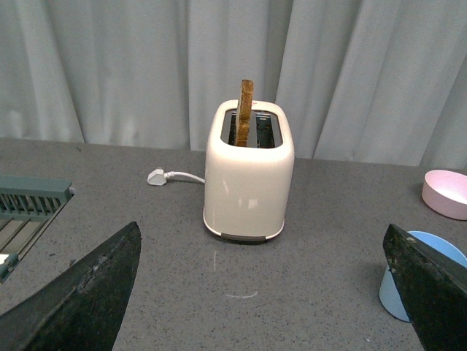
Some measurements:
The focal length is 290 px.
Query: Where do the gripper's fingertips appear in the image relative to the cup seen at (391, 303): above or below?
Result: In the image, the gripper's fingertips are above the cup seen at (391, 303).
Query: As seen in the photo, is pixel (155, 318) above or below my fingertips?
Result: In the photo, pixel (155, 318) is below the fingertips.
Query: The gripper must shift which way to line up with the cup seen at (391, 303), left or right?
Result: Hmm, right.
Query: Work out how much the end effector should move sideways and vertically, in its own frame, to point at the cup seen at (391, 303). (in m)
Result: The gripper should go 0.20 metres right and 0.26 metres down.
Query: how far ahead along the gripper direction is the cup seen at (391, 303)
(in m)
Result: Around 0.17 metres to go.
